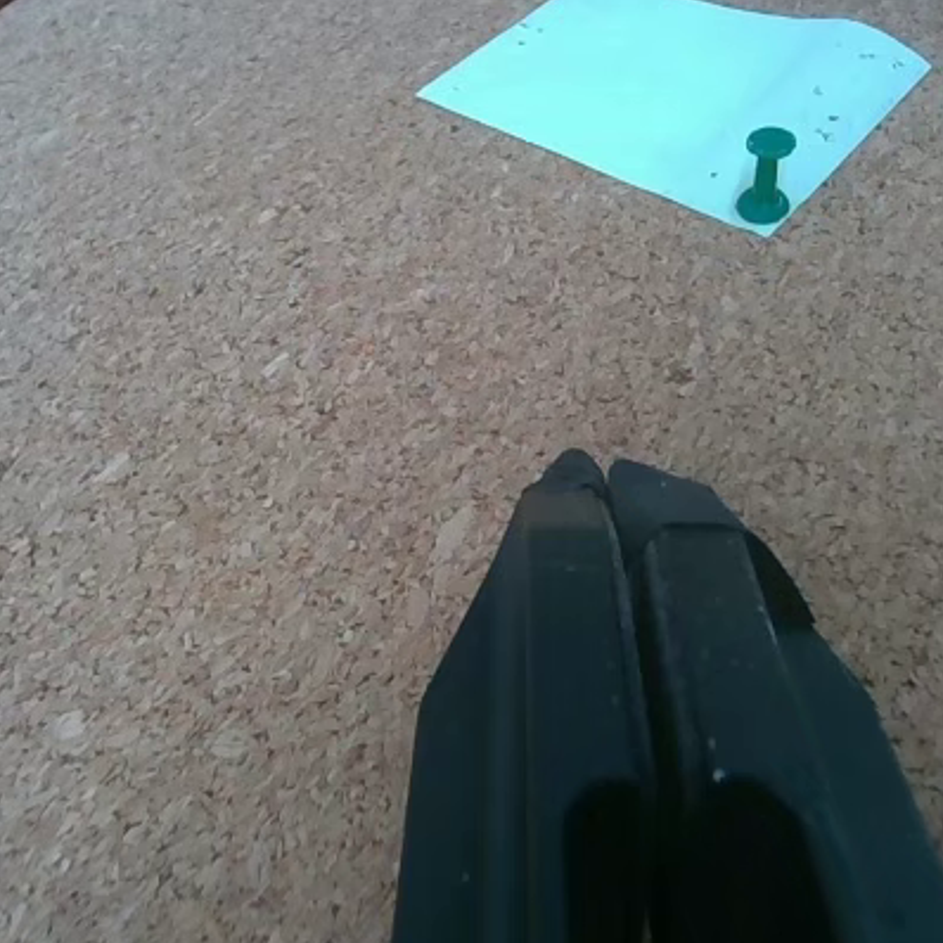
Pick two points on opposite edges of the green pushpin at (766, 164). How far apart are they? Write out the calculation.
Actual span: about 1.4 cm
Opposite edges: (762, 224), (769, 127)
Span in the image = sqrt((769 - 762)^2 + (224 - 127)^2) = 97 px
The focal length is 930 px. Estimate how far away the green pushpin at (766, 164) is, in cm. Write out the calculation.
Distance = focal length * actual span / span in the image = 930 * 1.4 / 97 = 13.4 cm
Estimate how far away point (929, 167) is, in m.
0.135
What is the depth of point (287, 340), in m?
0.132
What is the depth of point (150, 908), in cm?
8.5
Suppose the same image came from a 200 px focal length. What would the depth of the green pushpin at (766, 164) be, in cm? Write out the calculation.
Distance = focal length * actual span / span in the image = 200 * 1.4 / 97 = 2.9 cm
